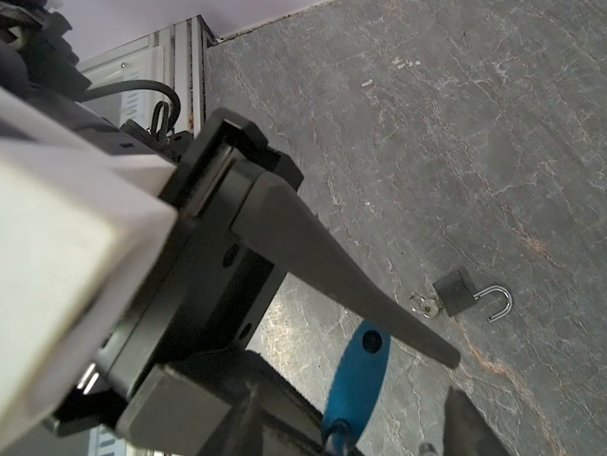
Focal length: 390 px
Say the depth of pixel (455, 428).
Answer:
0.083 m.
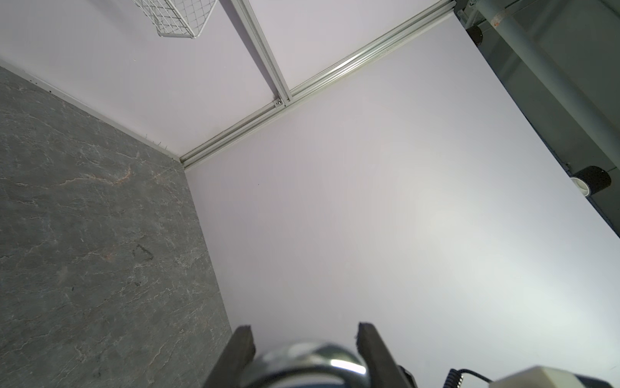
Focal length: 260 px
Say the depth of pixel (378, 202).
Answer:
0.731 m.
